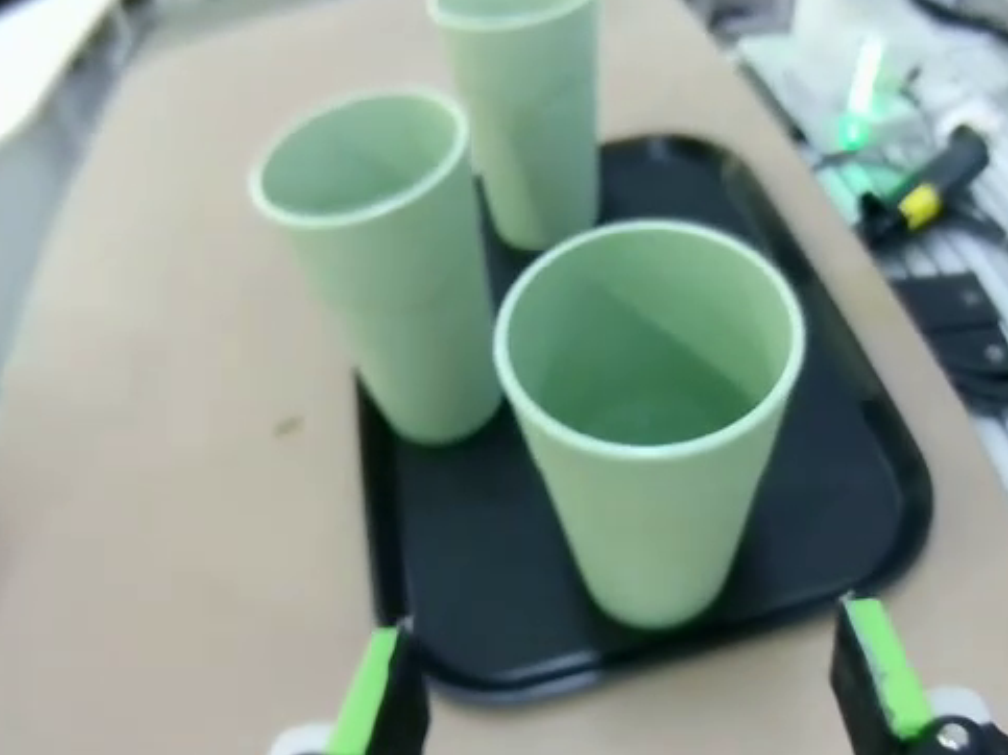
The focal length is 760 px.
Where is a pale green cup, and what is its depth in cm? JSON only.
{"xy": [648, 341], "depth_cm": 27.1}
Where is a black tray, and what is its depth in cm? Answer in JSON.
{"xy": [472, 564], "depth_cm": 34.3}
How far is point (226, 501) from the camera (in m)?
0.377
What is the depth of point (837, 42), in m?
0.692
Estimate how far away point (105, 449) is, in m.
0.406
